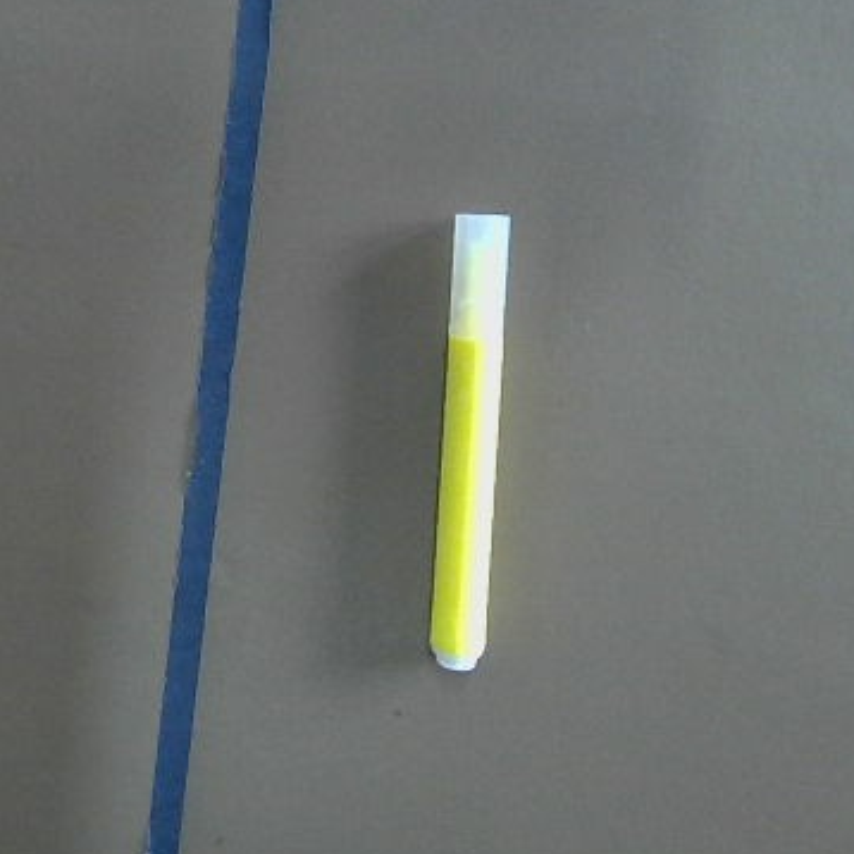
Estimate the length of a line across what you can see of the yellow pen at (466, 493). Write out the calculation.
True size ≈ 13.2 cm
Endpoints: (456, 669), (483, 214)
Size in the image = √((483 − 456)² + (669 − 214)²) = 456 px
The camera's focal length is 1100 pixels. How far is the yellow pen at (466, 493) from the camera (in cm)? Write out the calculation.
Depth = focal length × true size ÷ size in the image = 1100 × 13.2 ÷ 456 = 31.8 cm
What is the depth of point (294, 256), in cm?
32.1
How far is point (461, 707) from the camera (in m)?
0.332
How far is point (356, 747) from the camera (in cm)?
33.4
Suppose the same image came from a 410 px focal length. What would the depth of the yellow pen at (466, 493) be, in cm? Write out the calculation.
Depth = focal length × true size ÷ size in the image = 410 × 13.2 ÷ 456 = 11.9 cm
